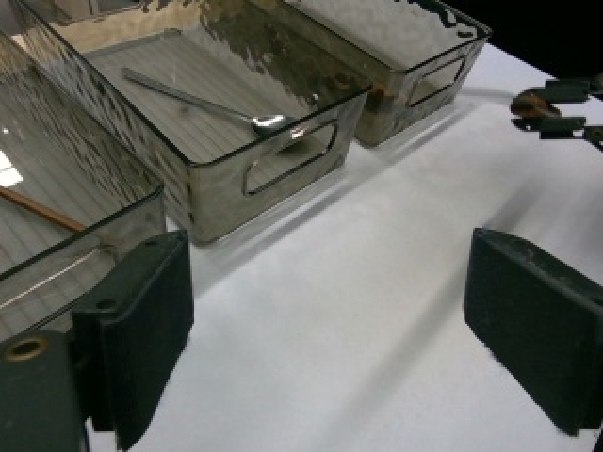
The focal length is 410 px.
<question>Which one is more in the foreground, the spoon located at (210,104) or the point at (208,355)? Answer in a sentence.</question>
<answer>The point at (208,355) is closer to the camera.</answer>
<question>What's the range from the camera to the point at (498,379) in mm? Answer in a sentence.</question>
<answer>It's 248 millimeters away.</answer>
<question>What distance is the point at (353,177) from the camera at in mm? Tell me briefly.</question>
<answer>Roughly 339 millimeters from the viewpoint.</answer>
